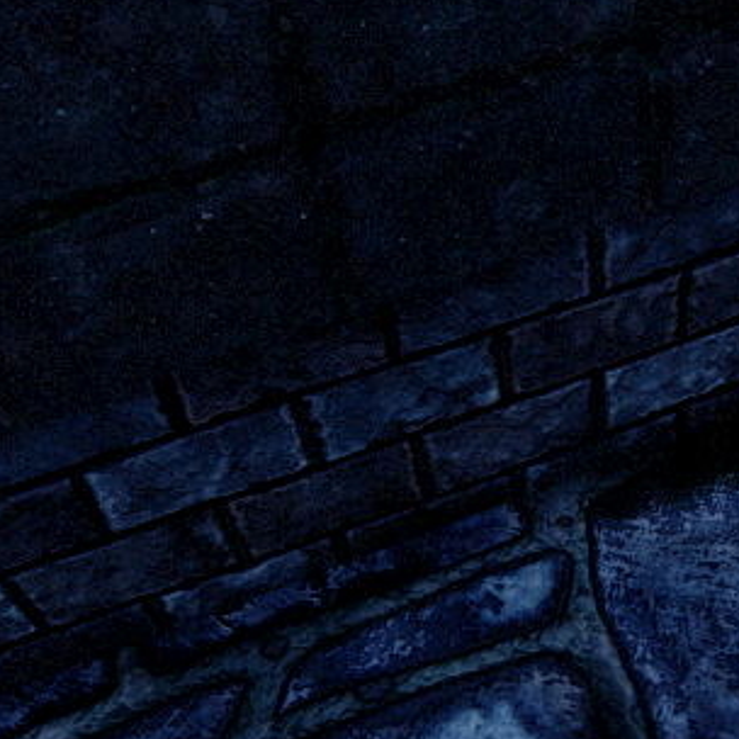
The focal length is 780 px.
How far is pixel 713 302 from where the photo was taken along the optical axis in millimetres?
1473

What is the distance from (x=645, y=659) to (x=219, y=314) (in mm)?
839

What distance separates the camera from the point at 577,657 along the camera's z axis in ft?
3.82

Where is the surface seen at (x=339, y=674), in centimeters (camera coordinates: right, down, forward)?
(-5, 52, 124)

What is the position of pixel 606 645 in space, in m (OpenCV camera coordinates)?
(0.38, 0.44, 1.17)

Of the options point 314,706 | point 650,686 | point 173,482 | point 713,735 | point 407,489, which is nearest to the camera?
point 713,735

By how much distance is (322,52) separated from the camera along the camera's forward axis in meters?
1.11

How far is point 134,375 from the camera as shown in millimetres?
1207

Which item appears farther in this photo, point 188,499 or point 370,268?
point 188,499

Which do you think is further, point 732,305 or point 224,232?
point 732,305

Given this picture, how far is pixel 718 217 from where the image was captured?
140 centimetres

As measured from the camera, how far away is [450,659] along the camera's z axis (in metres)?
1.22

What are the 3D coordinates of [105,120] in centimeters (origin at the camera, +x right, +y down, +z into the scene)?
(-33, -29, 107)

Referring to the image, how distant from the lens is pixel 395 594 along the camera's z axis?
4.52ft

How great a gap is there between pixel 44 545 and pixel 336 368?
22.4 inches

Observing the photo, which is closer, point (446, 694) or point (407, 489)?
point (446, 694)

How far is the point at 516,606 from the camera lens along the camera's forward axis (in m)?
1.29

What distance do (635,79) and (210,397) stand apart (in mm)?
799

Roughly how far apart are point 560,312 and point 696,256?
27 cm

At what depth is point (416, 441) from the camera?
141 cm

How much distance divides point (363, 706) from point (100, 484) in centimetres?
56

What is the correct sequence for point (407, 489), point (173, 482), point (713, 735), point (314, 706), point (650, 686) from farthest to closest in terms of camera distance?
point (407, 489)
point (173, 482)
point (314, 706)
point (650, 686)
point (713, 735)

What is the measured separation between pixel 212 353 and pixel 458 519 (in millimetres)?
596
